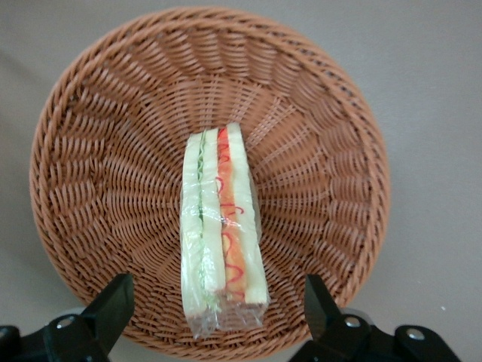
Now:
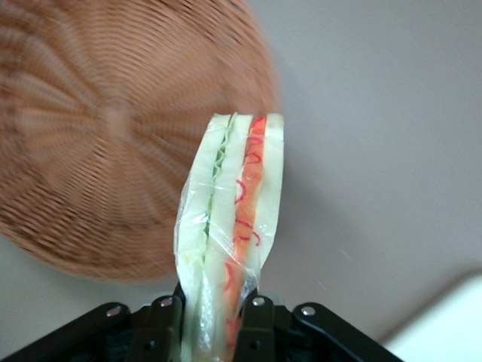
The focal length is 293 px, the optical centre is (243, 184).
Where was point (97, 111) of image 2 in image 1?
hidden
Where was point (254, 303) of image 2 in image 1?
on the gripper
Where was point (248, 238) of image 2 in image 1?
moved
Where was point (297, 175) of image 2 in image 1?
[393, 236]
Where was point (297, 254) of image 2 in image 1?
[394, 313]
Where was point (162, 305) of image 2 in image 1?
on the gripper
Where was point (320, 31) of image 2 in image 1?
[414, 97]
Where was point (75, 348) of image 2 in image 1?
on the gripper
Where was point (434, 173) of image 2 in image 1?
out of view
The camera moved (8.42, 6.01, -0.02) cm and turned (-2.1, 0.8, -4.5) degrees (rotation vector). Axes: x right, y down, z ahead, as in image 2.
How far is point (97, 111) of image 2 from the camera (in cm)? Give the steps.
Match in image 1: hidden, so can't triangulate
Estimated depth ~ 28.0 cm
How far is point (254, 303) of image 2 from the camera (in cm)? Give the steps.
Match in image 1: it moves with the camera, so can't triangulate
Estimated depth ~ 11.5 cm
